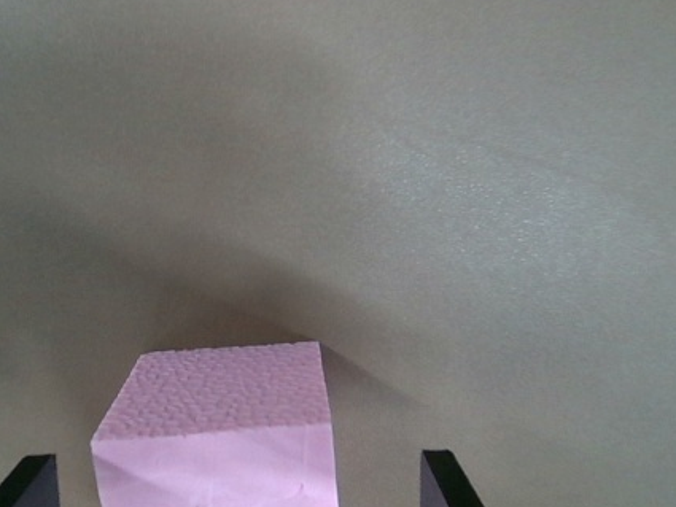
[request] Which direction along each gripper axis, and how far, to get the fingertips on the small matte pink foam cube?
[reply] left 0.5 cm; up 1.2 cm; back 1.1 cm
